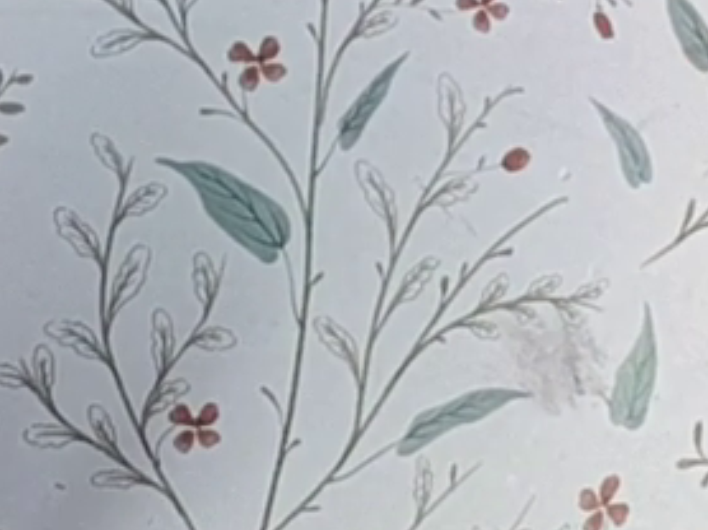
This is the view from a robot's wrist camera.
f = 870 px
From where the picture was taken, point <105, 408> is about 18.7 centimetres away.
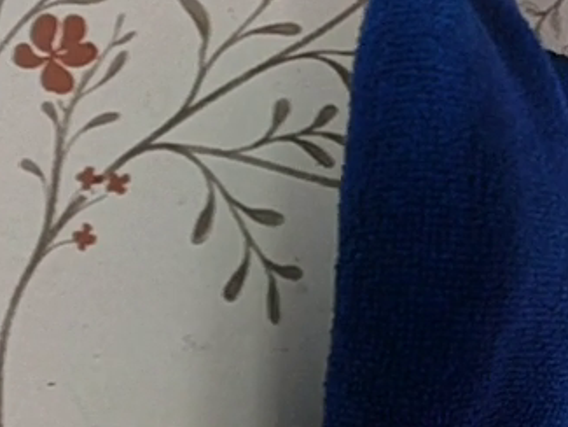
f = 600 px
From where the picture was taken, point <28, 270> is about 9.5 centimetres away.
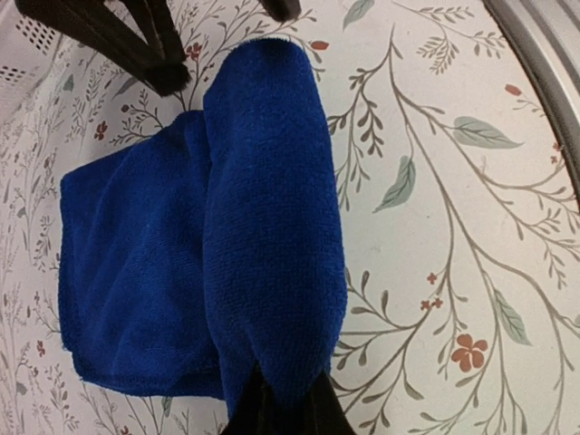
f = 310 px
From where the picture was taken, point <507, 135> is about 11.2 centimetres away.
